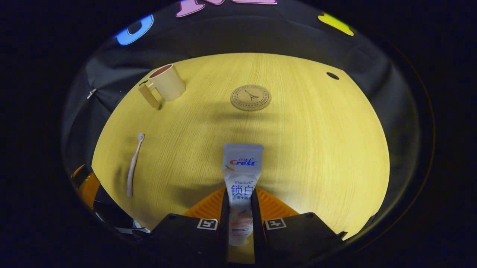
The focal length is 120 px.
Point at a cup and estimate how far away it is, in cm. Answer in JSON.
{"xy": [166, 88], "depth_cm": 24.1}
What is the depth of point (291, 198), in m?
0.151
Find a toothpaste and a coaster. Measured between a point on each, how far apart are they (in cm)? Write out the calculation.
Toothpaste: pixel (242, 175), depth ~ 12.0 cm
Coaster: pixel (250, 97), depth ~ 25.6 cm
Difference across the image ~ 14.8 cm
Depth difference = 25.6 - 12.0 = 13.6 cm
Distance = sqrt(difference across the image**2 + depth difference**2) = sqrt(14.8**2 + 13.6**2) = 20.1 cm
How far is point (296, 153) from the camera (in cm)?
18.5
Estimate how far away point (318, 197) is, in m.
0.142
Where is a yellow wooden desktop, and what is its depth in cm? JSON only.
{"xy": [316, 149], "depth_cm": 18.4}
